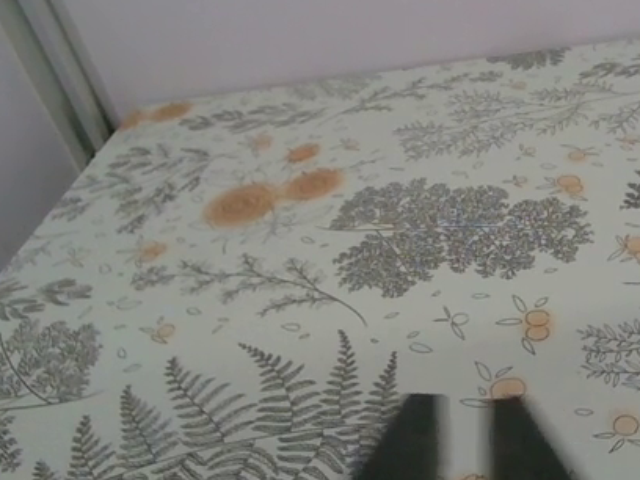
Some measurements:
Tell me if the surface at 639,90 is beyond 20 cm from the camera. Answer: Yes.
Please determine how far apart the surface at 303,418 and the surface at 195,479 are. I need it in centimetres. Answer: Around 4.1 cm.
Report the depth value at the surface at 195,479. I need it in centimetres. Answer: Around 25.2 cm.
